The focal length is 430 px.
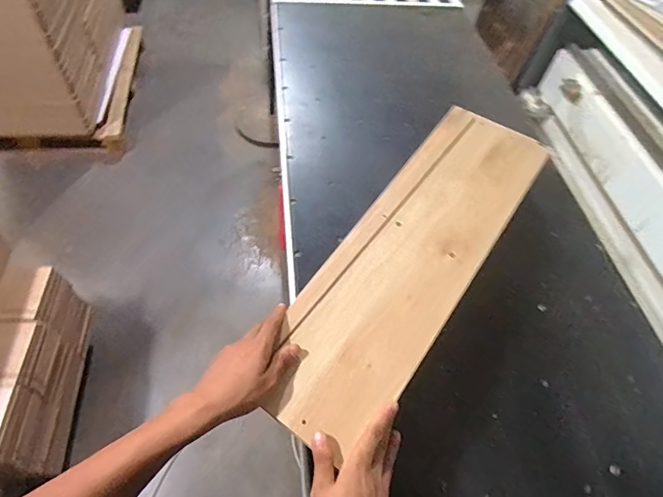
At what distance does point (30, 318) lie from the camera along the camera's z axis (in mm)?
1062

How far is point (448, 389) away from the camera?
648 millimetres

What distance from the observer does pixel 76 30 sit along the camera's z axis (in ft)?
6.015

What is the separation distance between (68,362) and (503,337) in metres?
1.191

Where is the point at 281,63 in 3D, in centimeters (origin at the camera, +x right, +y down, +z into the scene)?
(-12.7, -46.6, 107.1)

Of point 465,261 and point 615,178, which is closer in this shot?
point 465,261

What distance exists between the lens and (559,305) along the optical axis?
74.3cm

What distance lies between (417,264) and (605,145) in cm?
86.2

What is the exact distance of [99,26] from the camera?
6.643 ft

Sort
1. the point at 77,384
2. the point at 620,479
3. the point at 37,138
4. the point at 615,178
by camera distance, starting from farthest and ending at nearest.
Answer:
the point at 37,138
the point at 77,384
the point at 615,178
the point at 620,479

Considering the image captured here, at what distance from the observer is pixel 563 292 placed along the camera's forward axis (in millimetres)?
758

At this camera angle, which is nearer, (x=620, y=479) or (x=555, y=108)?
(x=620, y=479)

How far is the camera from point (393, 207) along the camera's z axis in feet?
2.278

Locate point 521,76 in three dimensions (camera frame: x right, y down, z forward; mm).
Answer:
(618, -562, 1441)

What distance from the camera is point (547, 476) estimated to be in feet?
1.964

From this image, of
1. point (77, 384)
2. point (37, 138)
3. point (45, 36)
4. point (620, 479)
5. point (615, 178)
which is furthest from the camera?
point (37, 138)

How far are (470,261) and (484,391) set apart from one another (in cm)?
19.5

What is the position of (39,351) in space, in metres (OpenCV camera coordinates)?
(-0.768, 0.271, 1.078)

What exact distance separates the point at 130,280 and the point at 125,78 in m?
1.208

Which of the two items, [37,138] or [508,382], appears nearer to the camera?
[508,382]

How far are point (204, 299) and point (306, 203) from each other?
3.163 feet

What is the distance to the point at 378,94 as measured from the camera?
1.029m

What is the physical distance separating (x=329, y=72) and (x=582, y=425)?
2.936 feet
